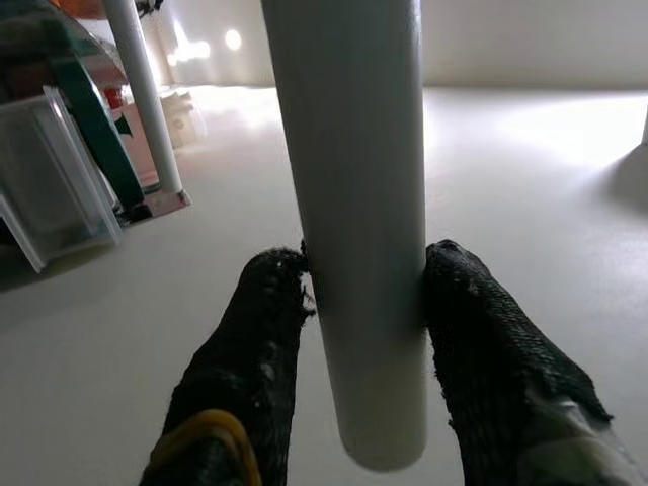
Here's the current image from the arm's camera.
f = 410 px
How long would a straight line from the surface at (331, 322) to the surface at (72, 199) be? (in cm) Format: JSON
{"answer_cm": 81.0}

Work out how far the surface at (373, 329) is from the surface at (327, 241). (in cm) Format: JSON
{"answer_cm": 2.2}

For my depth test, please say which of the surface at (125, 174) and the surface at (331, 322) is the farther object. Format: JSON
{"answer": "surface at (125, 174)"}

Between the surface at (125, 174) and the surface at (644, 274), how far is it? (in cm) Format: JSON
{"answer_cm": 86.4}

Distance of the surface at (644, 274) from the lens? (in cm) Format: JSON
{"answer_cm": 49.1}

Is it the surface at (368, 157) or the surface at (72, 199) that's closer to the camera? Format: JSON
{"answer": "surface at (368, 157)"}

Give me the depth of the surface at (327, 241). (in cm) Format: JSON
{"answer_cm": 8.4}

